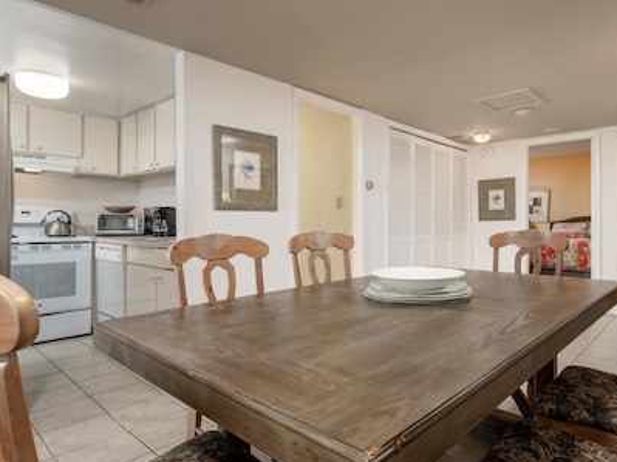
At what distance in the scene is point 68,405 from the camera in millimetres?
2634

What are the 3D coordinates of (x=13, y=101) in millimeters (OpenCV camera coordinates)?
(-2642, -1193, 4196)

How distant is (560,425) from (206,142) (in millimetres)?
2626

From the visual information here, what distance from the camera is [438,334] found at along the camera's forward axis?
3.28ft

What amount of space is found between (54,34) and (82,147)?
185 centimetres

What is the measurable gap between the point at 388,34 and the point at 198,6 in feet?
3.53

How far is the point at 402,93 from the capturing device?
3.54 meters

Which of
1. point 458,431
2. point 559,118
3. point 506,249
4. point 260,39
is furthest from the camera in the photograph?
point 506,249

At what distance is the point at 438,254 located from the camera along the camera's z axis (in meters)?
5.21

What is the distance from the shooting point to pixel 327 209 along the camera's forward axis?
15.4 feet

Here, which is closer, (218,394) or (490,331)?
(218,394)

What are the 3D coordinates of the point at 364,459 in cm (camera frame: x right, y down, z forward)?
(7, 29, 51)

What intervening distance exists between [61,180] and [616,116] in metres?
5.91

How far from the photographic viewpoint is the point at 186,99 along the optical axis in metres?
2.88

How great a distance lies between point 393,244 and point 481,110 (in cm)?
170

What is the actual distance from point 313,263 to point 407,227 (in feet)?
9.07

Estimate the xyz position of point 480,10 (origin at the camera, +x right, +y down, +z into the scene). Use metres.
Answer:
(0.94, -1.19, 2.08)

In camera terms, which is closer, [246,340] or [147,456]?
[246,340]

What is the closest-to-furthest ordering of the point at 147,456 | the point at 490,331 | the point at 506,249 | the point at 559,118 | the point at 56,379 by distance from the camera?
the point at 490,331 → the point at 147,456 → the point at 56,379 → the point at 559,118 → the point at 506,249

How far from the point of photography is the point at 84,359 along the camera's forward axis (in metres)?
3.50

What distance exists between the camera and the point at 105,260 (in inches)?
166

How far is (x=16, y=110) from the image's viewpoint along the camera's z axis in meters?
4.20

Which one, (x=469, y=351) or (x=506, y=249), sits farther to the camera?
(x=506, y=249)
